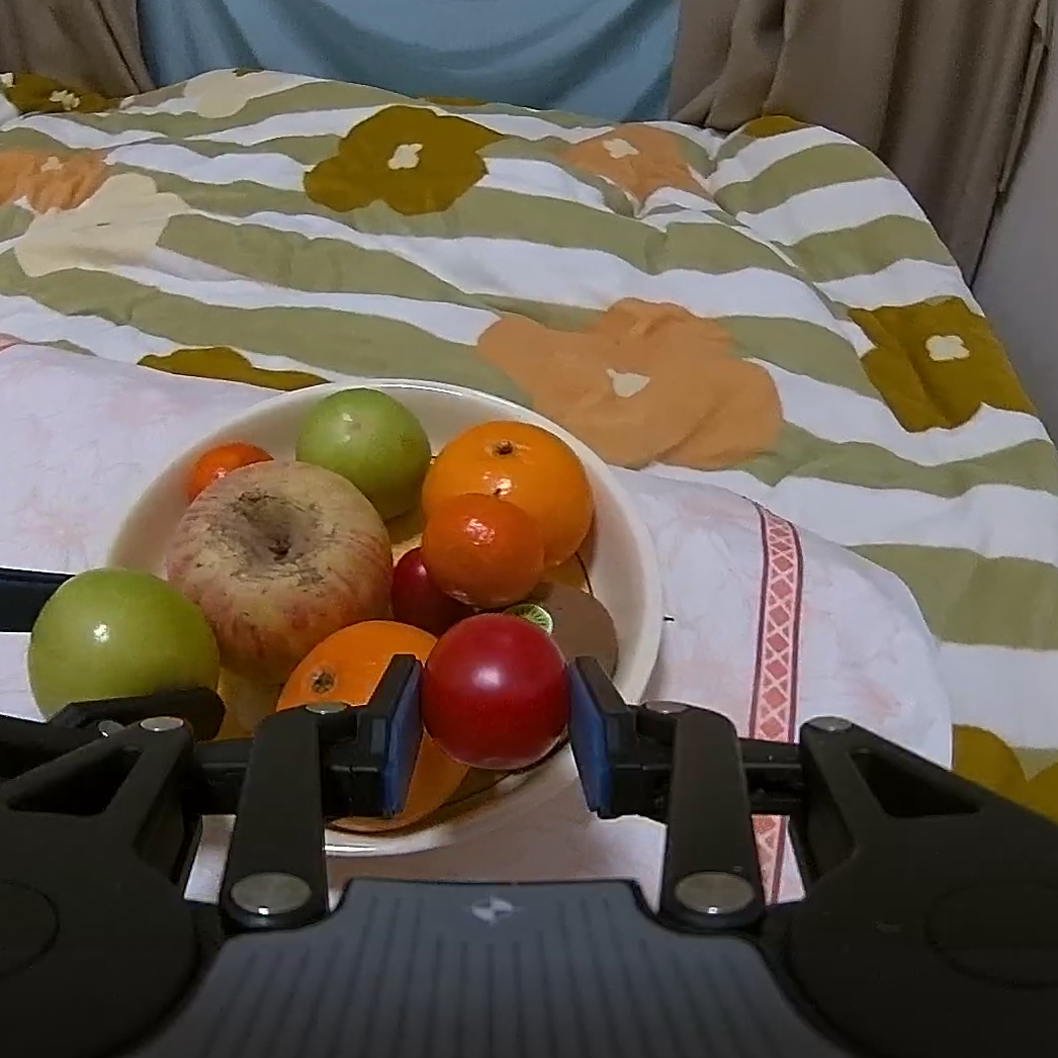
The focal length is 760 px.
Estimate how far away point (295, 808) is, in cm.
7.4
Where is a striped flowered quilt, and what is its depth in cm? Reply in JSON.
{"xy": [744, 314], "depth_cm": 72.0}
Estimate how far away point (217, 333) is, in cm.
73.0
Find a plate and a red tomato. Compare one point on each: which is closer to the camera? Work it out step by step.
Plate: pixel (621, 560), depth ≈ 27.3 cm
Red tomato: pixel (498, 679), depth ≈ 13.2 cm
Compare the depths: 13.2 < 27.3
Closer: red tomato
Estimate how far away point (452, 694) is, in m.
0.13
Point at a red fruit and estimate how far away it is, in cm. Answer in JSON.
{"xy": [419, 601], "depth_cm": 23.8}
